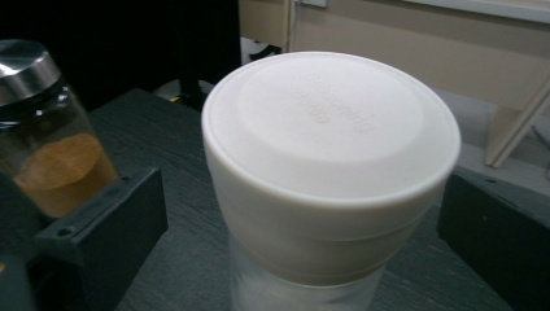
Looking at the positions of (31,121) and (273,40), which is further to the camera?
(273,40)

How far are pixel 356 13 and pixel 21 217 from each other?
4.628ft

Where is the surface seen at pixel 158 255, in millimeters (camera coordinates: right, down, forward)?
(-156, 136, 380)

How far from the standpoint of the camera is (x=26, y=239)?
0.39 meters

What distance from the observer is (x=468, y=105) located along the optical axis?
1.91 meters

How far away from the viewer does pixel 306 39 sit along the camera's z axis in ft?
4.96

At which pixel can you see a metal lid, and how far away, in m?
[26,70], 0.210 m

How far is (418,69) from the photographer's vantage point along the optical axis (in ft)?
4.51

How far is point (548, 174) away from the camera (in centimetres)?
149.5

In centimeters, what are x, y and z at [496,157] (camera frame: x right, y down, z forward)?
(119.5, 1.2, 150.8)

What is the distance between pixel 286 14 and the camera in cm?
155.9

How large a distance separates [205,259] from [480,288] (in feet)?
1.16

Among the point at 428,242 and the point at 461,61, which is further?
the point at 461,61

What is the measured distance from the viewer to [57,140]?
0.24 m

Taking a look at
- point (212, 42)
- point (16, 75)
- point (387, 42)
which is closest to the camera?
point (16, 75)

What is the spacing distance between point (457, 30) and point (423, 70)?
0.694ft

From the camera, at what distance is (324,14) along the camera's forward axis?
54.88 inches

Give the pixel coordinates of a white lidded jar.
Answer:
(331,161)

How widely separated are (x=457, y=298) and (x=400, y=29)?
126.5cm
